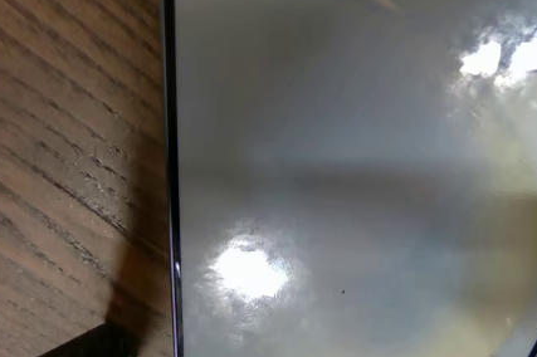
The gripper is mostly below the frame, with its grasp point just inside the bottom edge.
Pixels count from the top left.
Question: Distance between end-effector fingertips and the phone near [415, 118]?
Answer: 2.2 in

